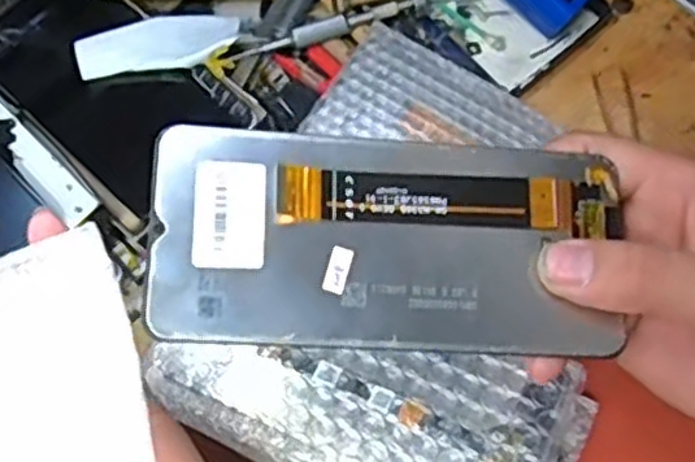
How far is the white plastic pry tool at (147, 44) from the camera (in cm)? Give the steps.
Edge pixels: (74, 54), (239, 34)
Real span across the line of sight ≈ 9.4 cm
Apparent span = √((239 - 74)² + (54 - 34)²) = 166 px
Focal length ≈ 840 px
Distance = focal length · real span / apparent span = 840 · 9.4 / 166 = 47.6 cm
